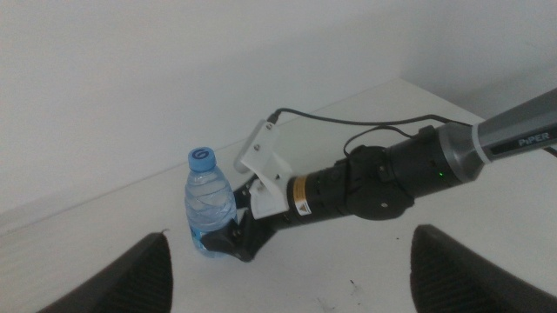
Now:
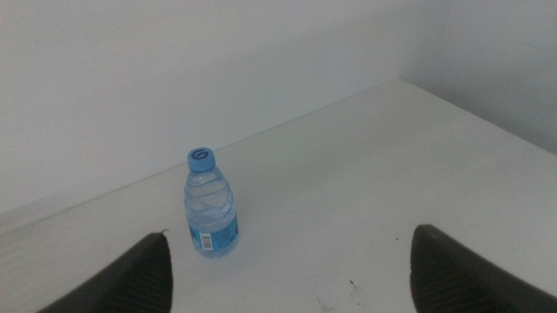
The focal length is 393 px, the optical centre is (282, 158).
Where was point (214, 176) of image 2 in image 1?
[215, 175]
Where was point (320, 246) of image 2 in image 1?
[321, 246]
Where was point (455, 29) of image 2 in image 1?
[456, 30]
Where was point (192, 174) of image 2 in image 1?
[193, 173]
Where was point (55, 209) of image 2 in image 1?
[55, 209]
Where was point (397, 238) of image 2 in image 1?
[397, 238]
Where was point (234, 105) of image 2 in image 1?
[235, 105]
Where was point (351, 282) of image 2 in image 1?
[351, 282]
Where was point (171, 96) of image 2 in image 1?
[172, 96]
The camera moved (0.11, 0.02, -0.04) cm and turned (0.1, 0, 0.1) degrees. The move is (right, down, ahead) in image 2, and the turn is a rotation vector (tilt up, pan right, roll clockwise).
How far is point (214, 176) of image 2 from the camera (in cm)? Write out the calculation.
Match in image 1: (215, 175)
Lens distortion: small
Corrected for the turn = (215, 175) rotated by (-0.1, 0, -0.1) degrees = (215, 176)
Parallax in x = 215 − 214 = 1 px, too small to triangulate
Depth ≈ 47.9 cm
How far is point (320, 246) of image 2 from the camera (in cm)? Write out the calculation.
Match in image 1: (321, 246)
Lens distortion: small
Corrected for the turn = (321, 246) rotated by (-0.1, 0, -0.1) degrees = (321, 247)
Parallax in x = 321 − 320 = 1 px, too small to triangulate
Depth ≈ 56.0 cm
